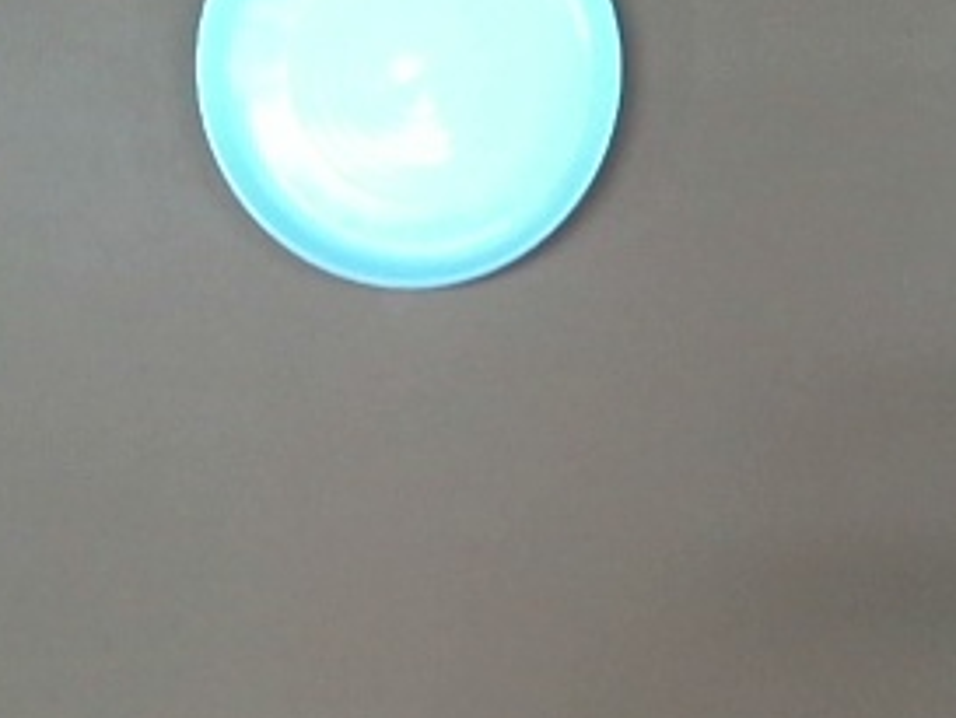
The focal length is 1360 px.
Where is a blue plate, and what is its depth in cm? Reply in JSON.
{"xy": [407, 47], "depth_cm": 59.7}
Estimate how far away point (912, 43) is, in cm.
59.6
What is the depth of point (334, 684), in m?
0.651
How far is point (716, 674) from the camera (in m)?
0.643
